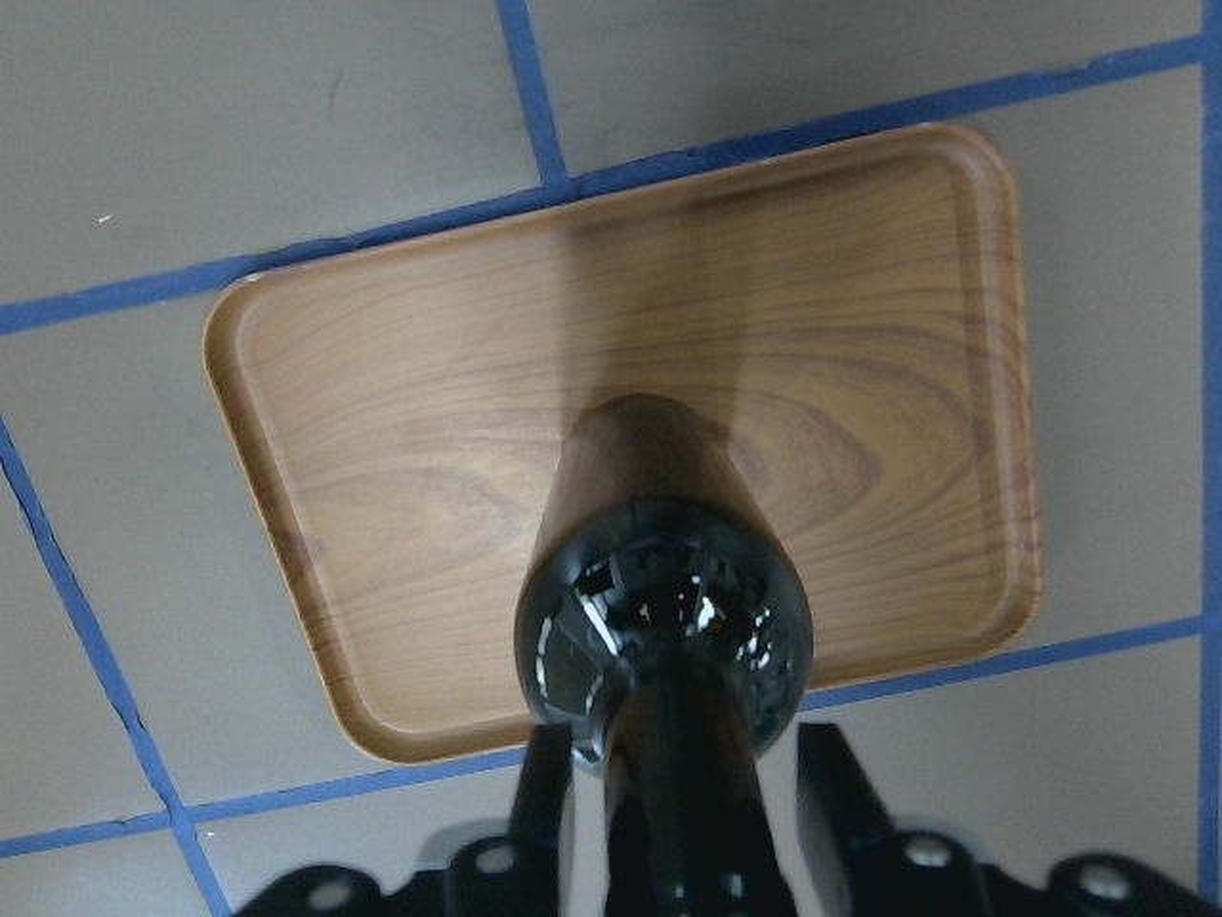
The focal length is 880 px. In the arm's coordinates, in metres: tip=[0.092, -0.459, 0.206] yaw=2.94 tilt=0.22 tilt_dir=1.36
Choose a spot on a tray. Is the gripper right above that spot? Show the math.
Tray: pixel (825, 297)
Spot straight below the gripper: (647, 437)
Offset right in the image ~ 0.068 m
Offset up in the image ~ 0.057 m
Image right, in the arm's axes = (cos(yaw), sin(yaw)) = (cos(2.94), sin(2.94)) = (-0.980, 0.200)
Image up, in the arm's axes = (-sin(yaw), cos(yaw)) = (-0.200, -0.980)
Move = offset right * image right + offset up * image up = 0.068 * (-0.980, 0.200) + 0.057 * (-0.200, -0.980) = (-0.078, -0.042) m
Target = tip + move = (0.092, -0.459) + (-0.078, -0.042) = (0.014, -0.501) m
Length of the move = sqrt((-0.078)**2 + (-0.042)**2) = 0.089 m
Lined up (within 0.02 m)? 0.089 >= 0.02, so no
